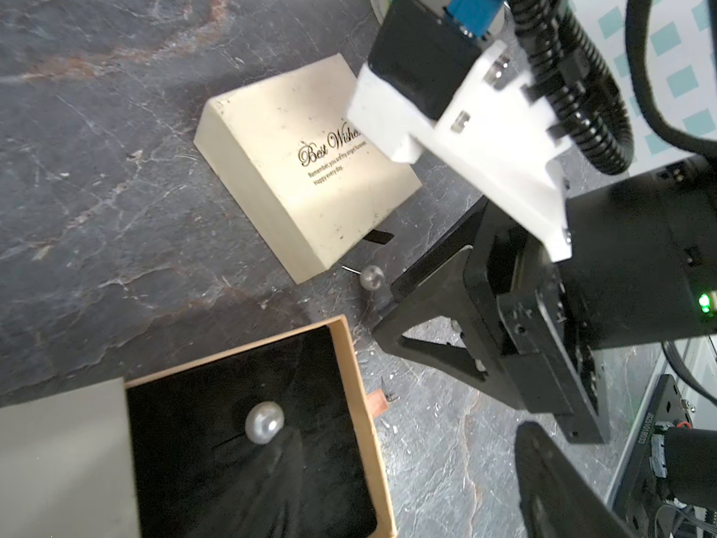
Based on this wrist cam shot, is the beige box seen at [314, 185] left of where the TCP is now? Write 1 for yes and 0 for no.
1
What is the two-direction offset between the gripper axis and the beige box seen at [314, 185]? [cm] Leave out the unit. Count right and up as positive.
[-4.1, 3.8]
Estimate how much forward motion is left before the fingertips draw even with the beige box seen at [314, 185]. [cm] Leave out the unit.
9.2
